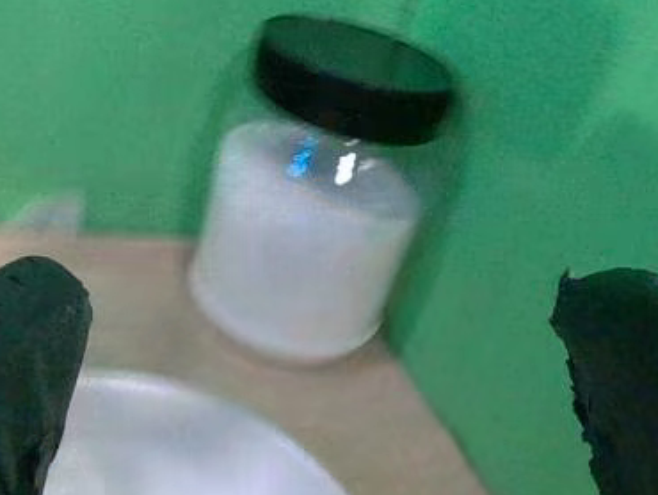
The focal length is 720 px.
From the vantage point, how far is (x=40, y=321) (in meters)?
0.078

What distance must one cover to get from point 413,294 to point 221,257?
99 millimetres

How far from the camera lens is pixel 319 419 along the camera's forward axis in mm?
332

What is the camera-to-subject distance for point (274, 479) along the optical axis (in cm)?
22.4

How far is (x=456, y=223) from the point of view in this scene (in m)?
0.334

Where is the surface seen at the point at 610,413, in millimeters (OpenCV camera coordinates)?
(34, 20, 90)

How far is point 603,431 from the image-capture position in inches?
3.60

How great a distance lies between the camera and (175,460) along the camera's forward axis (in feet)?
0.725

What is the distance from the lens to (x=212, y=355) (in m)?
0.347

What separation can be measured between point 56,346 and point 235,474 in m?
0.154

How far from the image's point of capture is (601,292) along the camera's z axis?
9.3 cm

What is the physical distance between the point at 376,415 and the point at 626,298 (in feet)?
0.868

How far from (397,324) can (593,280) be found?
28.4cm

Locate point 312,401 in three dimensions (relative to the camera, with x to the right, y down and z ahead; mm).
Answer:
(-8, 72, 340)

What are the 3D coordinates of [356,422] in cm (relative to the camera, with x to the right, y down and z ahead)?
(1.2, 8.1, 33.6)

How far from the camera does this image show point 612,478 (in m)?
0.090

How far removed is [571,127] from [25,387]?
0.789 ft
